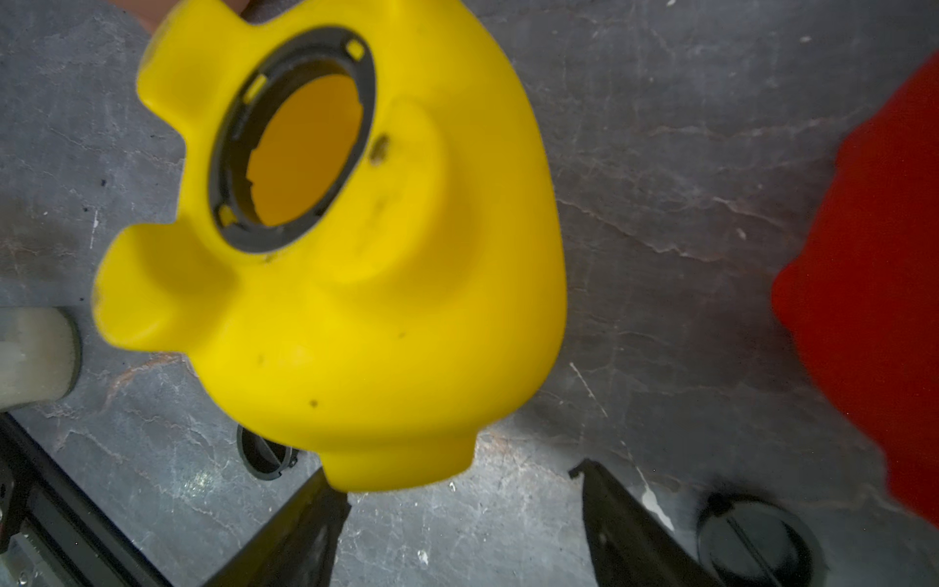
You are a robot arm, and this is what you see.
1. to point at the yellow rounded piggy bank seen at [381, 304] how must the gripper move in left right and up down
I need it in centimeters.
left 1.2 / up 6.5
